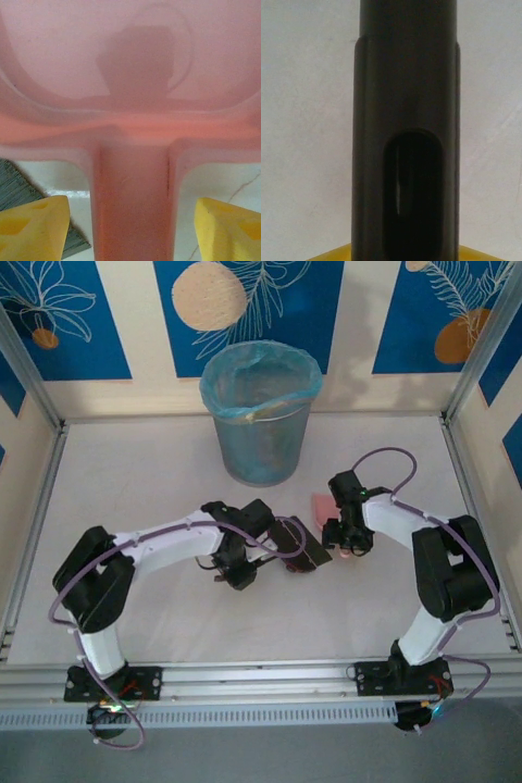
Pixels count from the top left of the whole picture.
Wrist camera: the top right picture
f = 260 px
How far from the camera would you say the brush @ [406, 133] is? I need it in centimeters.
The camera is 5.6 centimeters from the brush @ [406, 133].
Vertical misalignment, gripper frame, to the brush @ [406, 133]: how much and which way? I need it in centimeters.
Estimate: 5.3 centimeters up.
